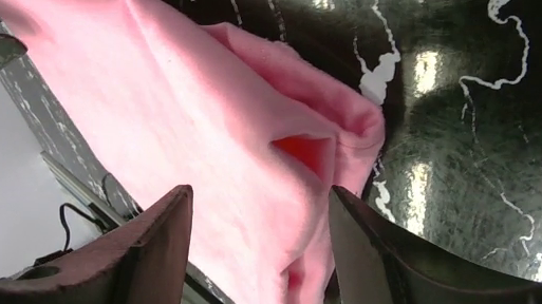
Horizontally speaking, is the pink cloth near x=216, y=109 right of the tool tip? No
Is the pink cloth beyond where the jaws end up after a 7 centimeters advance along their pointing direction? No
